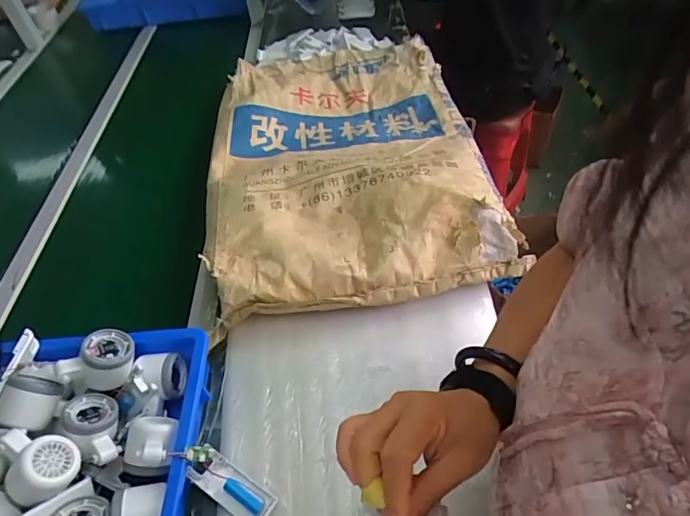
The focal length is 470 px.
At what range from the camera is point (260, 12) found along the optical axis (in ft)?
4.318

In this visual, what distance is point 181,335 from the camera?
1.978 ft

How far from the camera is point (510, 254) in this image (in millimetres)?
655

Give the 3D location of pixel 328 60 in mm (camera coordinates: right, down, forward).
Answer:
(-39, -467, 1105)

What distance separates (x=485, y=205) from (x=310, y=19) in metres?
0.974

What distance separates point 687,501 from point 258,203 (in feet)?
2.048

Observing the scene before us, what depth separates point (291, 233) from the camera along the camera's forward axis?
686 mm

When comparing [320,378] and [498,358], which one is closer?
[498,358]

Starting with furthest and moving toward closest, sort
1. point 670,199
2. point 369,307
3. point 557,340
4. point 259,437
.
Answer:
point 369,307 → point 259,437 → point 557,340 → point 670,199

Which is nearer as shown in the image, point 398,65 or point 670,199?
point 670,199

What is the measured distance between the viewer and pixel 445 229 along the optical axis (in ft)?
2.179

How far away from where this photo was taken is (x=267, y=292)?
63.4 centimetres

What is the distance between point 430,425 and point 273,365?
0.360 meters

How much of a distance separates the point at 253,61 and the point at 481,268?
828mm

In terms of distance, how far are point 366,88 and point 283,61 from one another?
9.11 inches

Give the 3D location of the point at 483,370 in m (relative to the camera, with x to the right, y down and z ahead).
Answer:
(0.110, 0.089, 0.372)

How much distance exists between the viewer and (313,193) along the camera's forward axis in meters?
0.743

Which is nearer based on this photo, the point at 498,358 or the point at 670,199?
the point at 670,199

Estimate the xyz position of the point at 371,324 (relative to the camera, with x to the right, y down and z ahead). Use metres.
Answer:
(0.037, 0.092, 0.649)

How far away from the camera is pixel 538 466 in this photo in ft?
0.966

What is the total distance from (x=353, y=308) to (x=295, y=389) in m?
0.134

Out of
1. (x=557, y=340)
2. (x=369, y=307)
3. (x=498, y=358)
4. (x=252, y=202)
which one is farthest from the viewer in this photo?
(x=252, y=202)

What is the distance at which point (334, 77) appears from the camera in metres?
1.095
